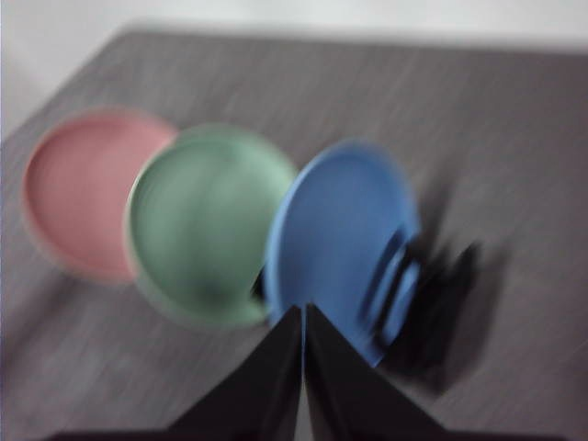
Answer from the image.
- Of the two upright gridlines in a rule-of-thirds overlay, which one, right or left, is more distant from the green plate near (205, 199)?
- right
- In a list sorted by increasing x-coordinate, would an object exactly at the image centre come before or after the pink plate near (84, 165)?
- after
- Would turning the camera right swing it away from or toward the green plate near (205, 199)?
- away from
